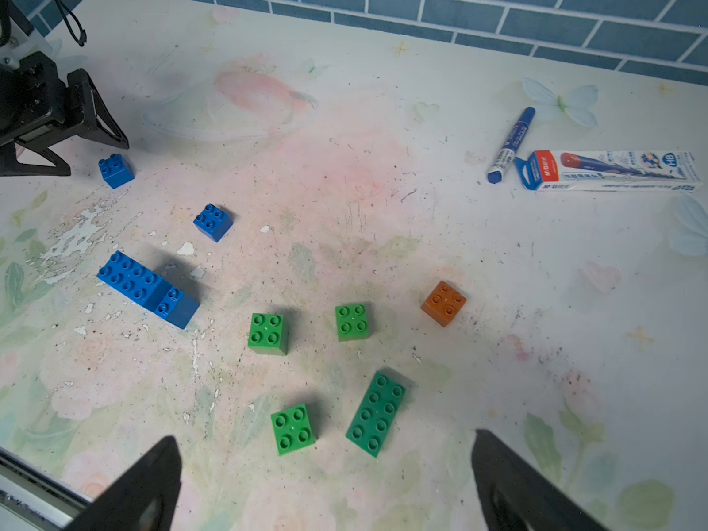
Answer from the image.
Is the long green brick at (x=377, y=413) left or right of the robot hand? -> right
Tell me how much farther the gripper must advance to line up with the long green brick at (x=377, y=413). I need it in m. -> 0.129
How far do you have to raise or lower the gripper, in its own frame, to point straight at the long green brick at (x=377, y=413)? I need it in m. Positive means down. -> 0.141
